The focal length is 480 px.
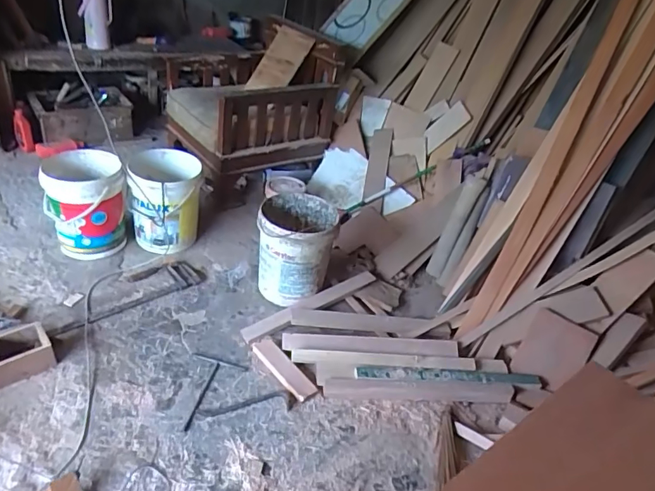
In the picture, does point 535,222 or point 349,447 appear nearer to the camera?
point 349,447

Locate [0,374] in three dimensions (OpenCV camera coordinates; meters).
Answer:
(-0.978, 0.388, 1.369)

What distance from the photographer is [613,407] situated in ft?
2.478

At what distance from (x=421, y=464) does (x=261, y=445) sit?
0.489 meters

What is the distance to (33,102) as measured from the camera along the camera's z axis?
7.910ft

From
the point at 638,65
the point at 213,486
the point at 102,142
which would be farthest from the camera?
the point at 102,142

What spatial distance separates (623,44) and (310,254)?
57.14 inches

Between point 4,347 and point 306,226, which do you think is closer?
point 4,347

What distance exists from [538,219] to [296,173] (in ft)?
4.158

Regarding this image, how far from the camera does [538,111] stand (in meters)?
2.082

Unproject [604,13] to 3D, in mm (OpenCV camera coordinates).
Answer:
(1106, -929, 1992)

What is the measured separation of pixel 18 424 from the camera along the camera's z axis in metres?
1.310

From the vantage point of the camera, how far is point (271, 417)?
4.859 ft

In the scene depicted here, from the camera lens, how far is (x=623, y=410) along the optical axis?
75.4 centimetres

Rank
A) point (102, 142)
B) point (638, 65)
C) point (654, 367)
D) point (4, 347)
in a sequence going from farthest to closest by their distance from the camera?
1. point (102, 142)
2. point (638, 65)
3. point (654, 367)
4. point (4, 347)

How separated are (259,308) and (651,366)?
139.8cm

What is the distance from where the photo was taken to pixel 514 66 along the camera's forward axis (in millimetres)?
2437

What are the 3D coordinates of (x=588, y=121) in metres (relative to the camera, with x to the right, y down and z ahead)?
(1.009, -0.483, 1.927)

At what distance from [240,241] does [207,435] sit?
0.964 m

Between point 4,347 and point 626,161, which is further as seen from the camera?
point 626,161

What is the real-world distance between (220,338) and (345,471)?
0.628m

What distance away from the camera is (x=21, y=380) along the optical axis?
140.2 cm

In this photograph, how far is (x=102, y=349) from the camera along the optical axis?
61.14 inches
